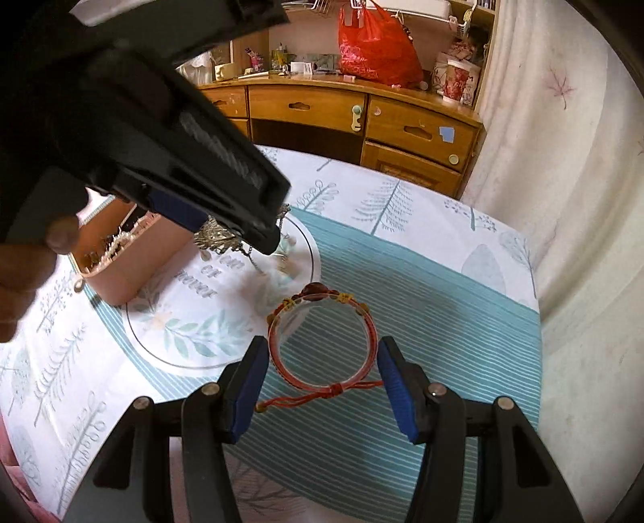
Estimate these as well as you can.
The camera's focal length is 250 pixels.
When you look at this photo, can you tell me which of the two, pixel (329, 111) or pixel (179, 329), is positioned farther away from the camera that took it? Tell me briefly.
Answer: Probably pixel (329, 111).
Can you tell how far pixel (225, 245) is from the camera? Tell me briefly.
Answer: Around 13.6 centimeters.
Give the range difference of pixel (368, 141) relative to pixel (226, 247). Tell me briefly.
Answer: Roughly 57.9 centimeters.
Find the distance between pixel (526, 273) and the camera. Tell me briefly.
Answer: 23.0 centimeters, roughly.
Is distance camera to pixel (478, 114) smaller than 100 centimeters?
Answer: Yes
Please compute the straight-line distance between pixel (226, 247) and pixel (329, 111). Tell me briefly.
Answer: Around 76.9 centimeters, point to point.
